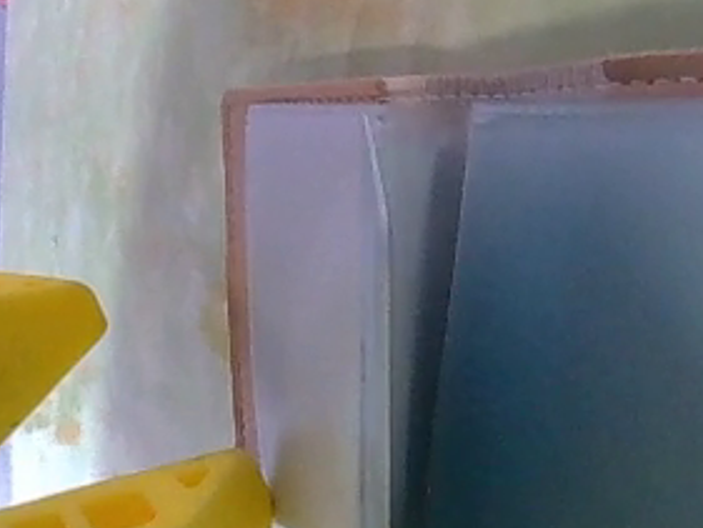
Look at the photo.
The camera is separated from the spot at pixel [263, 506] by 168 mm.
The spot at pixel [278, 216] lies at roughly 154 mm from the camera.
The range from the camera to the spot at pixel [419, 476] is 119 mm.
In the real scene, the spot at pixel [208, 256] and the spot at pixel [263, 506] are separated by 69 mm, point to point.
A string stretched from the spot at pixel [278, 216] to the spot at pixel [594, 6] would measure 66 mm.
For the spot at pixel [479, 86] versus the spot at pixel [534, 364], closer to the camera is the spot at pixel [534, 364].
